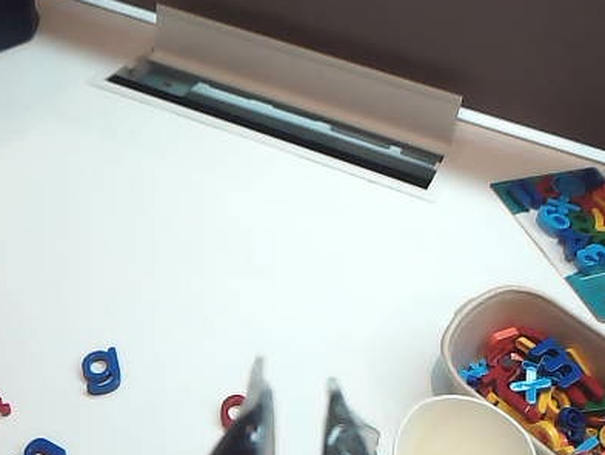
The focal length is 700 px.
[request] Where does the cup at (462, 449) sit, left or right, with respect to the gripper?
[reply] right
[request] Gripper frame: the cup at (462, 449)'s up/down offset from the tool axis?
[reply] down 27.8 cm
[request] Distance the end effector must still advance to draw even with the cup at (462, 449)?
[reply] 18.1 cm
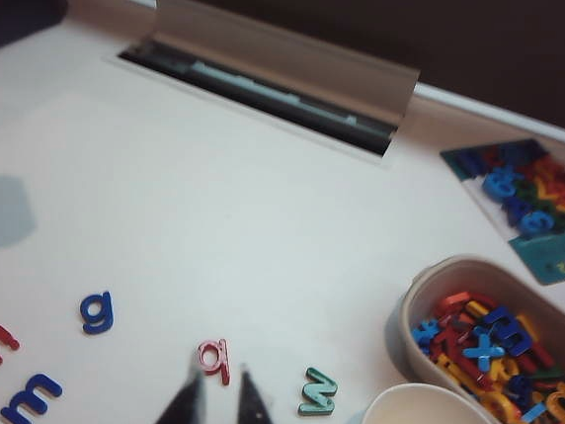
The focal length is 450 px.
[request] Where does the bowl at (426, 412) sit, left or right, with respect to the gripper?
[reply] right
[request] Gripper frame: the bowl at (426, 412)'s up/down offset from the tool axis?
[reply] down 14.7 cm
[request] Distance the end effector must still advance to draw even with the bowl at (426, 412)?
[reply] 9.2 cm
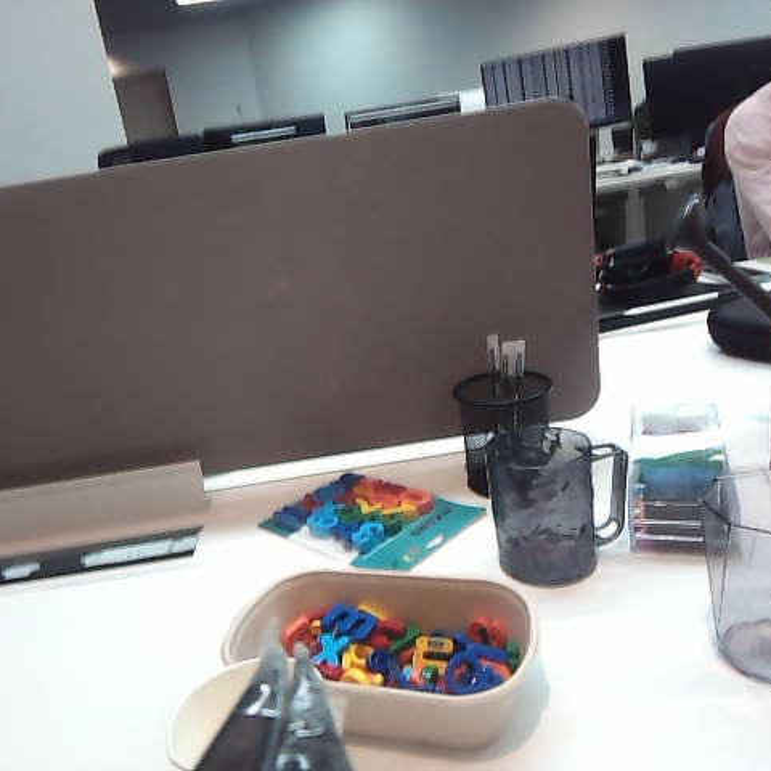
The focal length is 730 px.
[request] Where does the cup at (540, 465) sit, left or right, with respect to the gripper?
[reply] right
[request] Distance the end effector must still advance to draw even with the cup at (540, 465)?
[reply] 34.9 cm
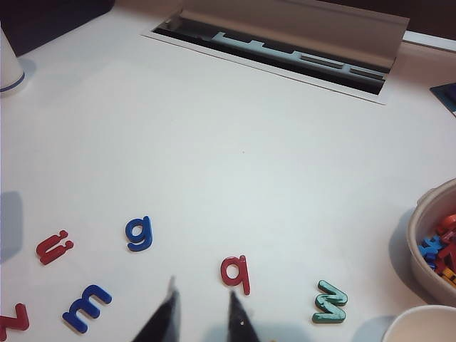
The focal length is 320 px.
[request] Where does the bowl at (437, 203) sit, left or right, with respect to the gripper?
[reply] right
[request] Distance the end effector must still advance to draw even with the bowl at (437, 203)?
[reply] 15.3 cm
